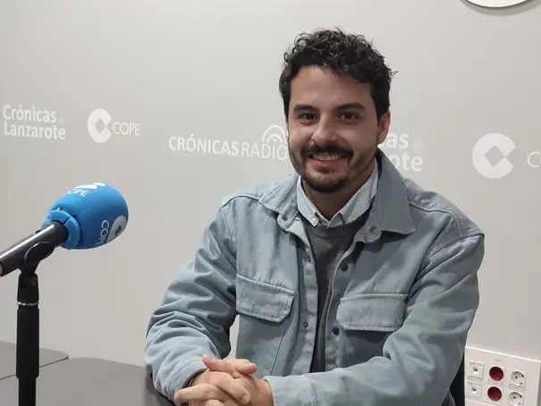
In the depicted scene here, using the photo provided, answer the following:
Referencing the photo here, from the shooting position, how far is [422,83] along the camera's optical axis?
90.3 inches

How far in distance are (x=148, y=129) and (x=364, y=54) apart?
152cm

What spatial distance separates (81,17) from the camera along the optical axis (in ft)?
9.77

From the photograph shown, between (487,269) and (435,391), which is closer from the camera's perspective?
(435,391)

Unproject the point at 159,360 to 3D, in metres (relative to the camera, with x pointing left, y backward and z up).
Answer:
(0.21, -1.39, -0.30)

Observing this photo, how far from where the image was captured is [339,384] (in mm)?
1273

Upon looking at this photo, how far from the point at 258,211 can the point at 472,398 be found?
114 cm

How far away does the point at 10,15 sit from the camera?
3.19 m

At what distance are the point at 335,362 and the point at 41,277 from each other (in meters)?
2.07

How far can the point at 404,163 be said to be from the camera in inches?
92.4

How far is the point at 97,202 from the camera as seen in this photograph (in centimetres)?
109

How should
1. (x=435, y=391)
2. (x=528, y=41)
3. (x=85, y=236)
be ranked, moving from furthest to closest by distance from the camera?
1. (x=528, y=41)
2. (x=435, y=391)
3. (x=85, y=236)

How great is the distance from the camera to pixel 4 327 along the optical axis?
11.2 feet

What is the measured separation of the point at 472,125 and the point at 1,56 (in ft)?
6.96

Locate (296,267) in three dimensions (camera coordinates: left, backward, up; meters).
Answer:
(-0.05, -1.52, -0.13)

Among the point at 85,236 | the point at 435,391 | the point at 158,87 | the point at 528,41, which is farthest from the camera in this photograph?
the point at 158,87

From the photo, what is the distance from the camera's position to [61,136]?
3.10m

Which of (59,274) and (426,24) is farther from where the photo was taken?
(59,274)

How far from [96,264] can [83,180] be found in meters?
0.36

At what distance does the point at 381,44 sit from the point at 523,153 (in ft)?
1.86

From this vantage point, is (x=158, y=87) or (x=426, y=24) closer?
(x=426, y=24)

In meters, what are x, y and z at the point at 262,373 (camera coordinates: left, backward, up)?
(0.02, -1.53, -0.36)

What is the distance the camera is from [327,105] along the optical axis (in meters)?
1.49
